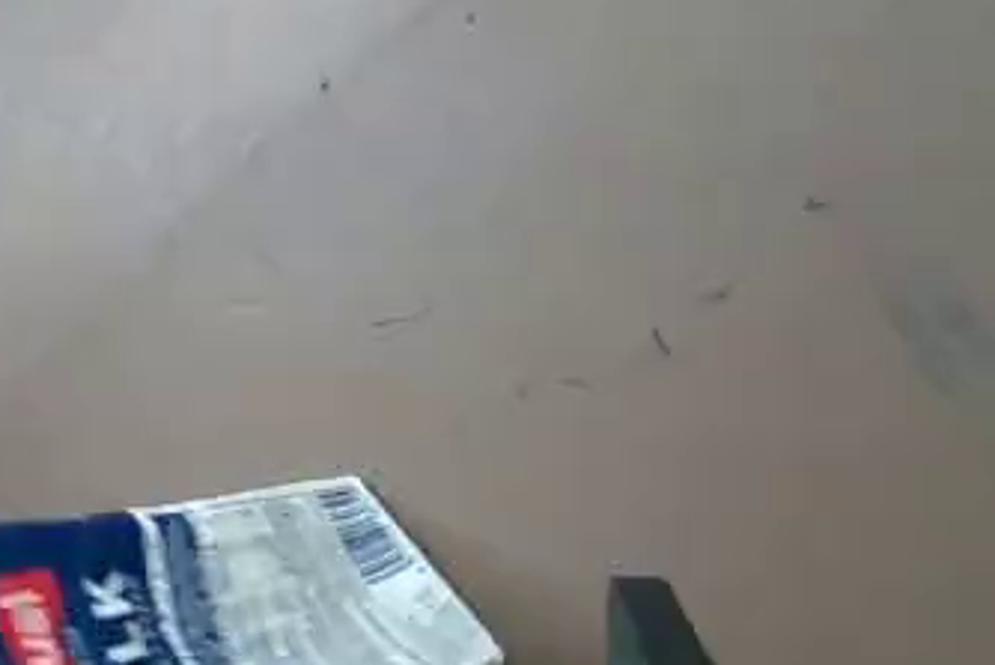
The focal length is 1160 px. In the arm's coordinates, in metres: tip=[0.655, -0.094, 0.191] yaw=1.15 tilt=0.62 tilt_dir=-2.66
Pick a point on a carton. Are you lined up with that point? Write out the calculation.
Carton: pixel (159, 657)
Going straight down, the gripper lands at: (648, 533)
Gap right in the image ≈ -0.073 m
Gap up in the image ≈ -0.022 m
Image right, in the arm's axes = (cos(yaw), sin(yaw)) = (cos(1.15), sin(1.15)) = (0.408, 0.913)
Image up, in the arm's axes = (-sin(yaw), cos(yaw)) = (-0.913, 0.408)
Move = gap right · image right + gap up · image up = -0.073 · (0.408, 0.913) + (-0.022) · (-0.913, 0.408) = (-0.010, -0.076) m
New position = tip + move = (0.655, -0.094) + (-0.010, -0.076) = (0.645, -0.170) m
Distance to move = √((-0.010)² + (-0.076)²) = 0.077 m
Lined up (within 0.02 m)? 0.077 ≥ 0.02, so no
